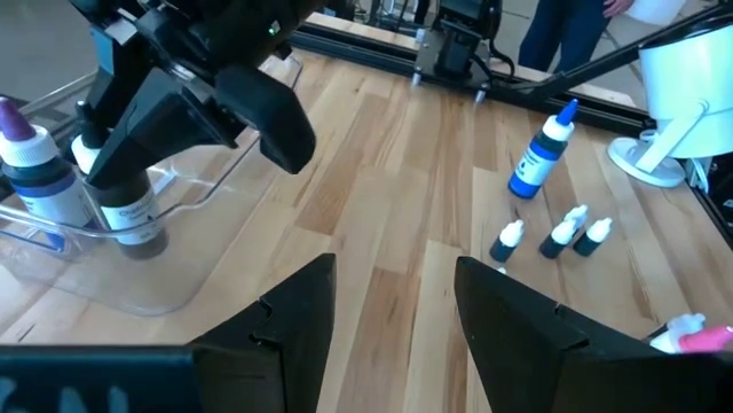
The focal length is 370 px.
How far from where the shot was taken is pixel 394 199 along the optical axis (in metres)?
0.404

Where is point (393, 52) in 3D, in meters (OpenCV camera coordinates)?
(0.043, -0.275, 0.647)

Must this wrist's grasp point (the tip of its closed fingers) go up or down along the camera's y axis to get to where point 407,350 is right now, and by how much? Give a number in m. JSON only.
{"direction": "down", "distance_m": 0.088}

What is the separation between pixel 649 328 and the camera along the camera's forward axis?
1.102ft

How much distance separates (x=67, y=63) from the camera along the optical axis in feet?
6.735

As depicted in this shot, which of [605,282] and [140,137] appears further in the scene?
[605,282]

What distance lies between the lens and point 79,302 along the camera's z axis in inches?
10.41

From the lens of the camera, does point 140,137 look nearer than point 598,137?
Yes

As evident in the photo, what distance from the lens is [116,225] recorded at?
0.822 ft

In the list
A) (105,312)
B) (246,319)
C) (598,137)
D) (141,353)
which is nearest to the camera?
(141,353)

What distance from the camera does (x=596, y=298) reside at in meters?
0.351

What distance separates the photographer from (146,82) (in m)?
0.203

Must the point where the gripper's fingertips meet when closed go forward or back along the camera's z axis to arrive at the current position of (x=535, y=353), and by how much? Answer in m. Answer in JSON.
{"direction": "back", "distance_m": 0.042}

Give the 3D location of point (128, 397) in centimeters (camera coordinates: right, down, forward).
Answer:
(-2.3, 1.8, 3.5)

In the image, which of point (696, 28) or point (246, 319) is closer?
point (246, 319)

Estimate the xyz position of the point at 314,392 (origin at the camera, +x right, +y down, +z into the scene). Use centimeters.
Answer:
(-1.2, 4.0, 8.0)

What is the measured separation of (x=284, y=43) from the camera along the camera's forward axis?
24.9cm

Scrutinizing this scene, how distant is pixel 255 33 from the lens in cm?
21.7

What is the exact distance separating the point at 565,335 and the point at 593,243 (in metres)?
0.370

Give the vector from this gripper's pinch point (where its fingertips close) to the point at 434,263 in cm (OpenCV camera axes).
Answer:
(5.1, 3.1, 23.8)

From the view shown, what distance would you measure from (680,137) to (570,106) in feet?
0.697

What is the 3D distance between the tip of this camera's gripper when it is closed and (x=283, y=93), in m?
0.114

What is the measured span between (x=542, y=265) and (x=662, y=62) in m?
0.314

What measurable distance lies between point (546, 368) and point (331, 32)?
27.15 inches

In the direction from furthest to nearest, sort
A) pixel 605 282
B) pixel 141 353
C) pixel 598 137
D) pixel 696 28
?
pixel 598 137
pixel 696 28
pixel 605 282
pixel 141 353

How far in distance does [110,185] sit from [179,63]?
0.083 m

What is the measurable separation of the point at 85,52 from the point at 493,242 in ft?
8.943
